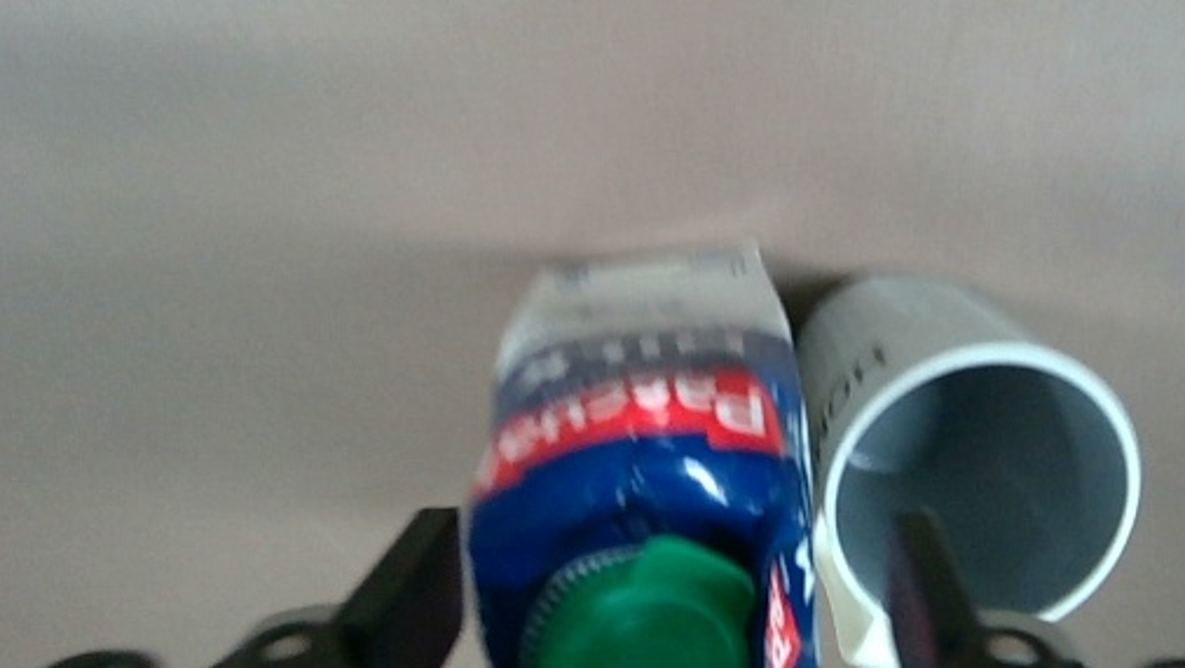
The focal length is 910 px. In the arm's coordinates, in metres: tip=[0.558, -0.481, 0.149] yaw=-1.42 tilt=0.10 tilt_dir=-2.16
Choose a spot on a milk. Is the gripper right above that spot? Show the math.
Milk: pixel (645, 488)
Spot straight below the gripper: (674, 580)
Gap right in the image ≈ -0.004 m
Gap up in the image ≈ 0.023 m
Image right, in the arm's axes = (cos(yaw), sin(yaw)) = (cos(-1.42), sin(-1.42)) = (0.150, -0.989)
Image up, in the arm's axes = (-sin(yaw), cos(yaw)) = (0.989, 0.150)
Move = gap right × image right + gap up × image up = -0.004 × (0.150, -0.989) + 0.023 × (0.989, 0.150) = (0.022, 0.007) m
New position = tip + move = (0.558, -0.481) + (0.022, 0.007) = (0.580, -0.474) m
Distance to move = √(0.022² + 0.007²) = 0.023 m
Lined up (within 0.02 m)? 0.023 ≥ 0.02, so no
